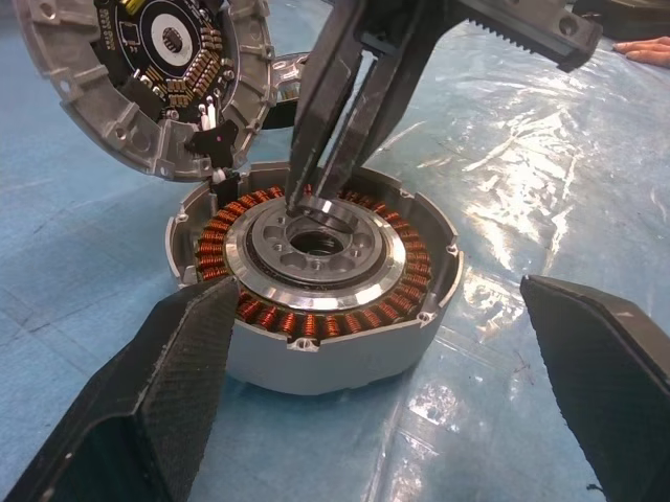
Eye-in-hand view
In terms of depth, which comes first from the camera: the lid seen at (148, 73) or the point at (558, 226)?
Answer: lid seen at (148, 73)
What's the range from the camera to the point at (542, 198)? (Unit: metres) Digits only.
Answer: 0.233
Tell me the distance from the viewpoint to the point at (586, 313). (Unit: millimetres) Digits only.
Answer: 74
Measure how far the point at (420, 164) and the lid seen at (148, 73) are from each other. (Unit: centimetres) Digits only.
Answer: 16.3
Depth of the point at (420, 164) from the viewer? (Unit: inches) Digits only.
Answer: 9.7
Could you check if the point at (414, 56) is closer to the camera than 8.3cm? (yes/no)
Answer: No
